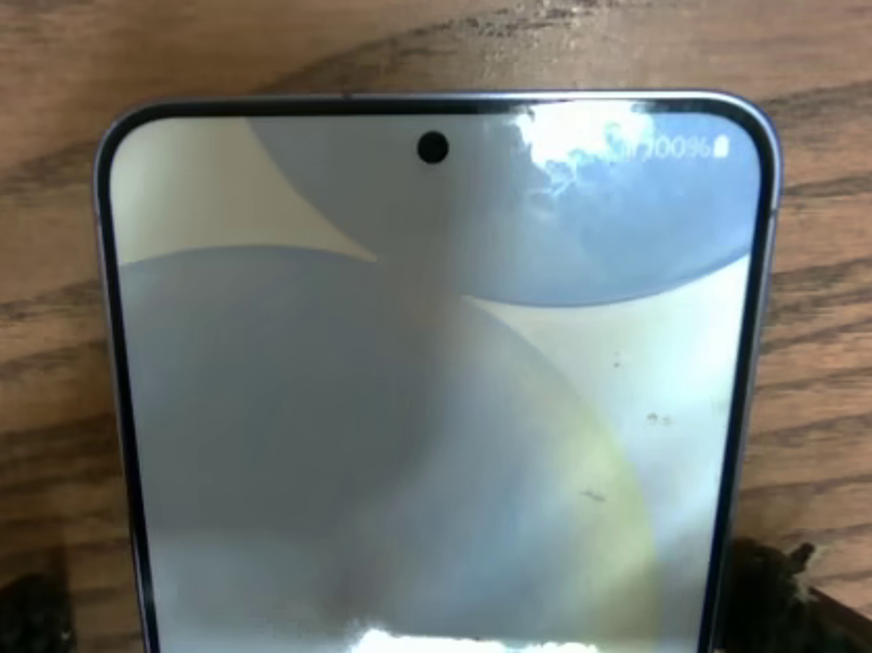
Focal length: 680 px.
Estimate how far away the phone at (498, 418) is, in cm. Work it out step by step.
Actual size ≈ 7.5 cm
Endpoints: (119, 418), (746, 418)
Size in the image = 746 - 119 = 627 px
Depth = focal length · actual size / size in the image = 680 · 7.5 / 627 = 8.1 cm
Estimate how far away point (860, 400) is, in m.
0.089
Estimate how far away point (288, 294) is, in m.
0.077
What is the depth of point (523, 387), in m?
0.079
